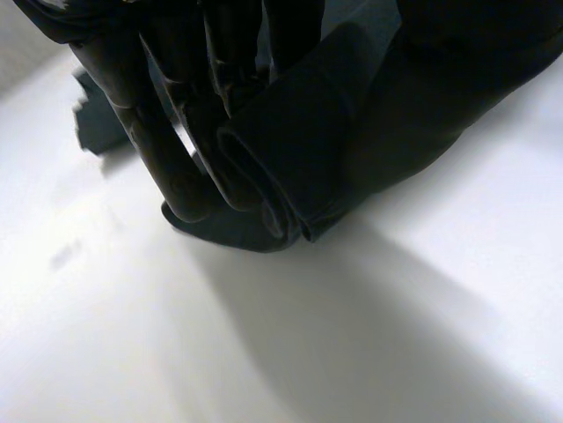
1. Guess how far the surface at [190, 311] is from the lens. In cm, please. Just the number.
20.7
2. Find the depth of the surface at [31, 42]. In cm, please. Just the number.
62.4
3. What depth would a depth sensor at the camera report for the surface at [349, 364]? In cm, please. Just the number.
16.5
